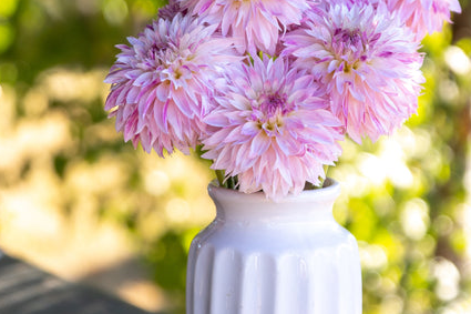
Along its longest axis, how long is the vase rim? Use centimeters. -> 8.5 cm
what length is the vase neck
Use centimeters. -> 7.6 cm
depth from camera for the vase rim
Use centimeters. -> 97.3 cm
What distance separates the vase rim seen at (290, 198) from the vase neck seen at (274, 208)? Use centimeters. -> 1.4 cm
